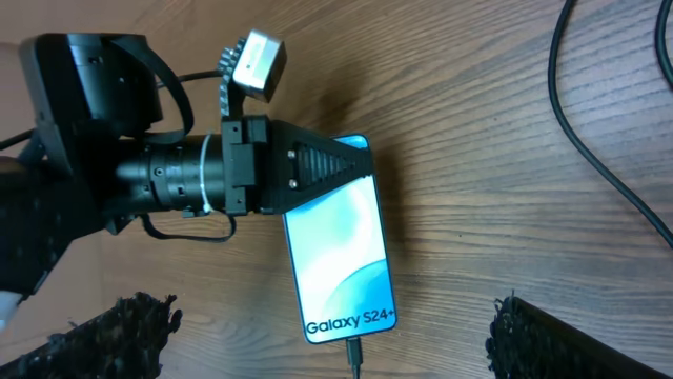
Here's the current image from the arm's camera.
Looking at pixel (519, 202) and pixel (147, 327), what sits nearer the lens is pixel (147, 327).
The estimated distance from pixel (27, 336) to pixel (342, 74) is 0.882 m.
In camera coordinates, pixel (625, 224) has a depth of 0.225 m.
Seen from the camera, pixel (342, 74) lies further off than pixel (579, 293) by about 0.116 m.
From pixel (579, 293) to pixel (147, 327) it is 0.276 m.
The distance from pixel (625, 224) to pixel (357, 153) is 0.187 m.
